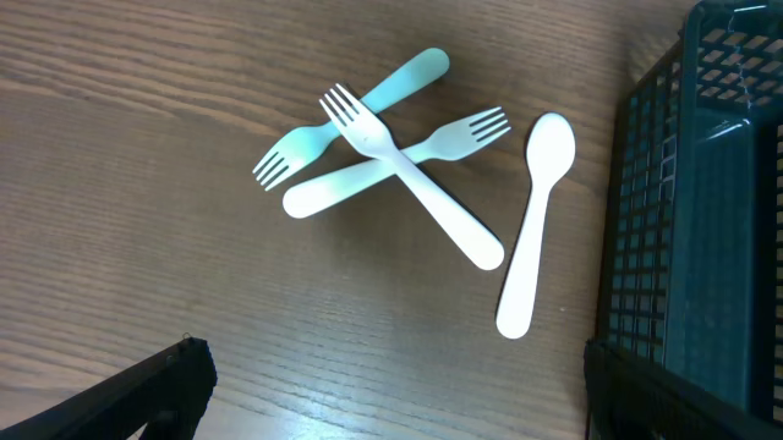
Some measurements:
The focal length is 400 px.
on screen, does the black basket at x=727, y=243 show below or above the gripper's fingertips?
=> Above.
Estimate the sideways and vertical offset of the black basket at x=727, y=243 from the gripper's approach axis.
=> 23.1 centimetres to the right and 6.2 centimetres down.
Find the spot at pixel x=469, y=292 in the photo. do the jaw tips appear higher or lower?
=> Lower.
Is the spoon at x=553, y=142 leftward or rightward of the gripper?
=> Right.
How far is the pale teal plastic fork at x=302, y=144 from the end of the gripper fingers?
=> Approx. 20.1 centimetres.
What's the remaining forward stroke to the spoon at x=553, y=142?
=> Approx. 20.5 centimetres.
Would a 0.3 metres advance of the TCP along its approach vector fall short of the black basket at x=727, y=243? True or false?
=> False.
